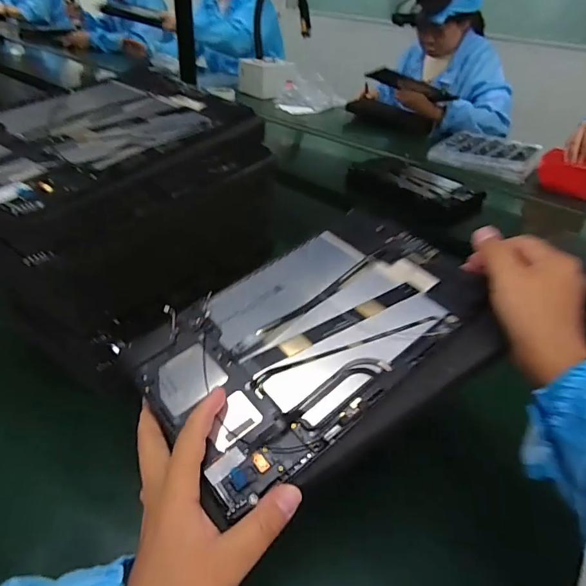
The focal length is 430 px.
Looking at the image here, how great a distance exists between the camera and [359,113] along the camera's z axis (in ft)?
4.225

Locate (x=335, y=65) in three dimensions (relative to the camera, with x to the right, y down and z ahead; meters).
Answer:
(0.150, -0.811, 1.524)

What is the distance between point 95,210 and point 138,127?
0.102m

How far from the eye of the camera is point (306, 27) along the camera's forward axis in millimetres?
1490

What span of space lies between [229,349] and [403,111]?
3.909ft

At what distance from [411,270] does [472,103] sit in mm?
1103

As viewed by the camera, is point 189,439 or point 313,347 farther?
point 313,347

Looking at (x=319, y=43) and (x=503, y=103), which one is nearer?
(x=503, y=103)

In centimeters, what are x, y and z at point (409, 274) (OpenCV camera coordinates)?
(9.2, -1.5, 33.5)

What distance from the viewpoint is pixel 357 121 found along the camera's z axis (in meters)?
1.298

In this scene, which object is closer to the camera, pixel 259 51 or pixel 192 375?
pixel 192 375

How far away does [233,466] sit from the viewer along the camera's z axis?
244 millimetres

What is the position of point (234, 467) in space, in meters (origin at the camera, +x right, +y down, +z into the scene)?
(-0.034, 0.099, 0.243)

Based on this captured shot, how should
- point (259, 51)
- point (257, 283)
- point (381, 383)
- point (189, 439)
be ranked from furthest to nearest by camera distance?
point (259, 51), point (257, 283), point (381, 383), point (189, 439)

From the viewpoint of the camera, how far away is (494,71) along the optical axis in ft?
3.909

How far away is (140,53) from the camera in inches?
71.85

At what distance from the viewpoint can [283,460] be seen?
243mm

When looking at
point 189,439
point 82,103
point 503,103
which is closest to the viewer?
point 189,439

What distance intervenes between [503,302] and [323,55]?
1512 mm

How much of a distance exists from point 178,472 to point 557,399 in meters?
0.217

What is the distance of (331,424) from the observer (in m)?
0.256

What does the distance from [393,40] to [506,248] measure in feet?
4.484

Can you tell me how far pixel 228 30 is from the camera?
1.610 metres
